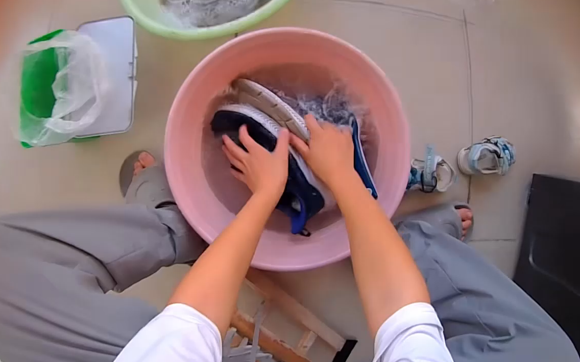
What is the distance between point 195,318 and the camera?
0.254 meters

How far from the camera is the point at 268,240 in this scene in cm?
52.8

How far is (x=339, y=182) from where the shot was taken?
442 millimetres

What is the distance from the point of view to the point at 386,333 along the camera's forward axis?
241 millimetres

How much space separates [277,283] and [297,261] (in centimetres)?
12.6

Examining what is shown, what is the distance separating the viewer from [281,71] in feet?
1.679

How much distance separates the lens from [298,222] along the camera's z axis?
522 millimetres

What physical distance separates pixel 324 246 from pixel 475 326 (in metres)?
0.275

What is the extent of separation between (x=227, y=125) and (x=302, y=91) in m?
0.145

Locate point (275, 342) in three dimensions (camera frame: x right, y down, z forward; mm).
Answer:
(-20, 239, 422)

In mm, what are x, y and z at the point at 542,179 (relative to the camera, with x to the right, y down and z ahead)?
(606, -24, 574)

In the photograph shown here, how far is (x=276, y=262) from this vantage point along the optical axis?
49.6 cm

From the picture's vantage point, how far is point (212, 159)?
1.836ft

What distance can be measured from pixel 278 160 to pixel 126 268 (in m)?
0.270

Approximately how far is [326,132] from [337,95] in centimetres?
8.0

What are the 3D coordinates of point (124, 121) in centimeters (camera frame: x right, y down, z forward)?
(-27.7, -10.7, 47.1)

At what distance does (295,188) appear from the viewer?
51.6 centimetres

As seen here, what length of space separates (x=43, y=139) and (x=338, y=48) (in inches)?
20.17
